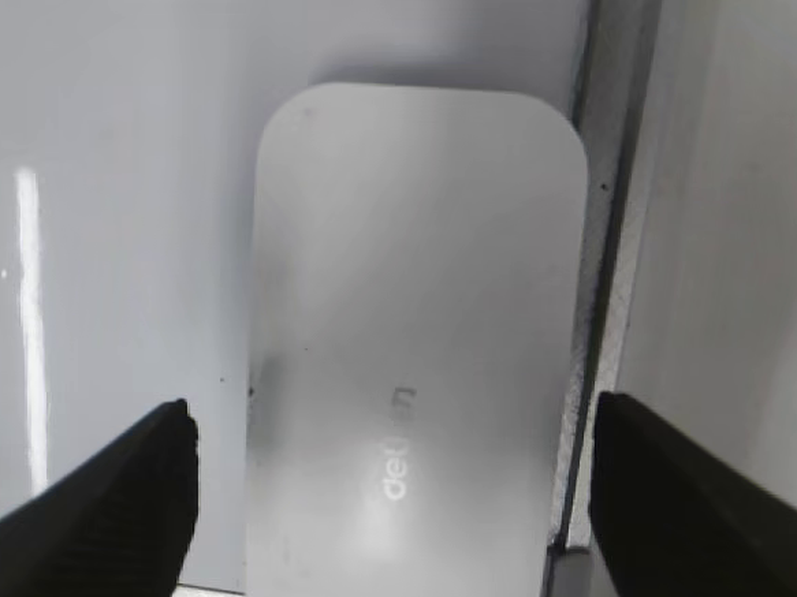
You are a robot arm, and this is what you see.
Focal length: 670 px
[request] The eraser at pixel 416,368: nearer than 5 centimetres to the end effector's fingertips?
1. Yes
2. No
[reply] 1. Yes
